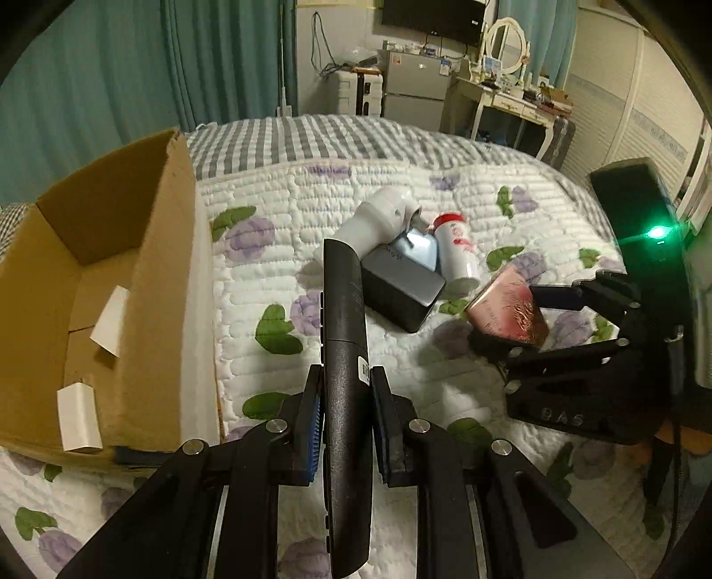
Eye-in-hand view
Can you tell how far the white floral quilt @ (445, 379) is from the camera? 7.8 inches.
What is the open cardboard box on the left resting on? The cardboard box is resting on a white quilt with a flower pattern.
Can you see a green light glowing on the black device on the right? Yes, a green light is glowing on it.
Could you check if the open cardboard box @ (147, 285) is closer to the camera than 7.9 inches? Yes.
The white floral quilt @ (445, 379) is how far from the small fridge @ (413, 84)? 67.4 inches.
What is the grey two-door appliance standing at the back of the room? A small fridge.
